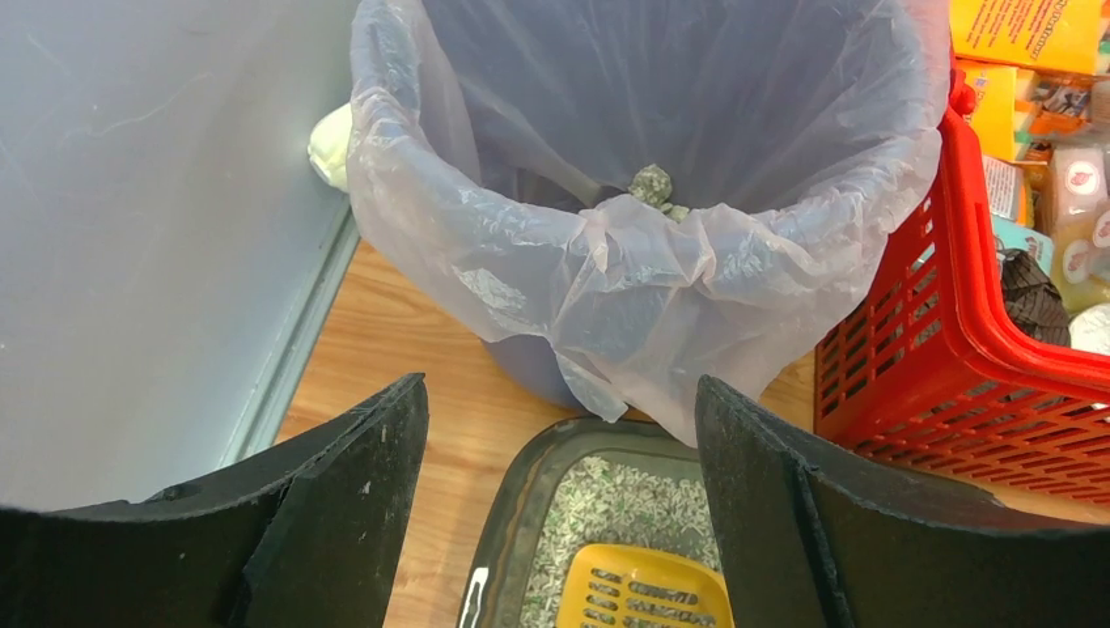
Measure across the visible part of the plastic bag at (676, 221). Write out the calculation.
Physical size ≈ 20.1 cm
Edges: (358, 221), (901, 221)
Size in pixels = 901 - 358 = 543 px
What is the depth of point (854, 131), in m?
0.240
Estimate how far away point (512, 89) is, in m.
0.368
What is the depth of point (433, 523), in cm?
40.9
